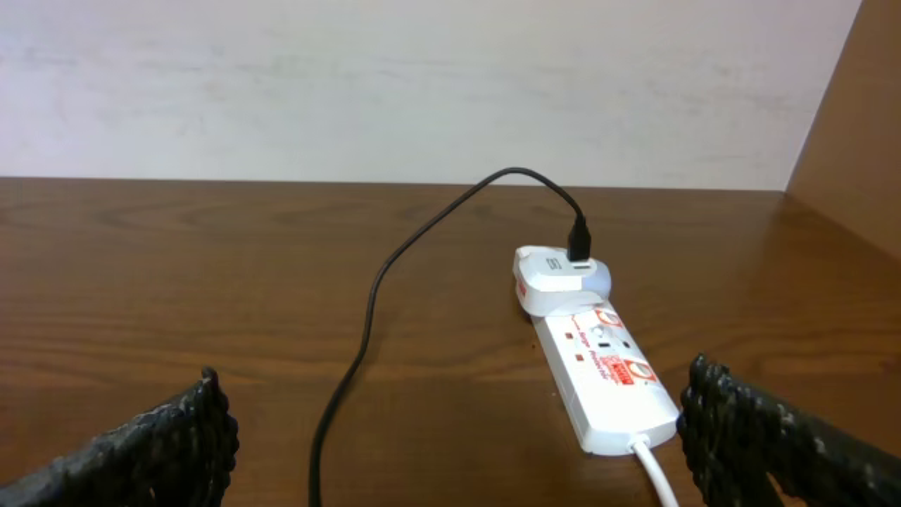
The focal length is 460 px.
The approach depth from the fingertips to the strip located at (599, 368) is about 16.8 cm.
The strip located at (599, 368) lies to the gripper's right.
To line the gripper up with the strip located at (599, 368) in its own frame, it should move 9.9 cm right and 12.2 cm down.
